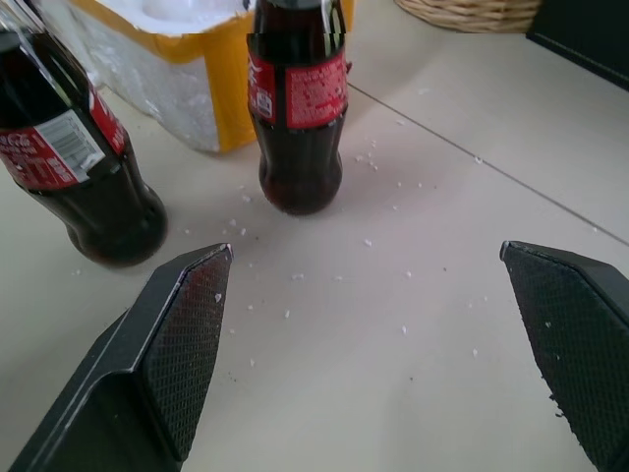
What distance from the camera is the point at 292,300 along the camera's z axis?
0.776ft

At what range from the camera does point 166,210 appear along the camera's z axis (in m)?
0.275

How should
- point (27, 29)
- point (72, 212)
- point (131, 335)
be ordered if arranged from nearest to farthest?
point (131, 335) → point (27, 29) → point (72, 212)

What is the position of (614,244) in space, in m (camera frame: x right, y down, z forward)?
(0.212, 0.006, 0.266)

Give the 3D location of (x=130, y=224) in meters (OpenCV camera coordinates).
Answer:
(-0.103, -0.006, 0.222)

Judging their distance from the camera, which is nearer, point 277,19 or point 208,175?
point 277,19

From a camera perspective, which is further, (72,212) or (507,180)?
(507,180)

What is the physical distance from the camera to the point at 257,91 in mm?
200

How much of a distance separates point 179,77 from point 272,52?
7.8cm

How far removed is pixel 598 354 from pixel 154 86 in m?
0.270

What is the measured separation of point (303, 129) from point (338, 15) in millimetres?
57

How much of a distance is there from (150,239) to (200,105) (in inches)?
3.60

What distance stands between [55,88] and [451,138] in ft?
0.919

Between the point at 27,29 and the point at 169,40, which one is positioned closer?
the point at 27,29

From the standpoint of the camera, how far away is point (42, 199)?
0.600 ft

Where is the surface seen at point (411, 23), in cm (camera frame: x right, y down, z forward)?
(11.4, -23.7, 42.9)

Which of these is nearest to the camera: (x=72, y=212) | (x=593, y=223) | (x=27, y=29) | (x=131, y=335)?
(x=131, y=335)

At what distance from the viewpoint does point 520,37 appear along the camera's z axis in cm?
42.2

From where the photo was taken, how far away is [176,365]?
0.067 metres

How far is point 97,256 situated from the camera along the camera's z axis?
22.7cm

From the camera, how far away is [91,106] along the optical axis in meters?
0.172

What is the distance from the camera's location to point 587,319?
0.229 ft

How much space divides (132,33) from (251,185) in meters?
0.120
